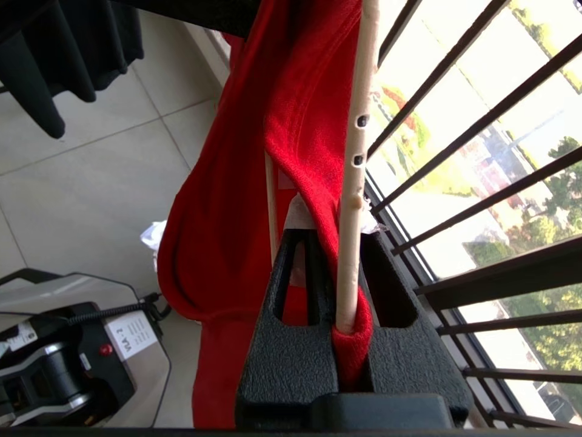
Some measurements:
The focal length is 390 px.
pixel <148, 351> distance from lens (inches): 40.1
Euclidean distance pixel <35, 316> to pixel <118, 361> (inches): 9.5
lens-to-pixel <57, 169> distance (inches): 53.9
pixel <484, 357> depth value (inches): 39.8
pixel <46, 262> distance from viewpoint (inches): 50.1
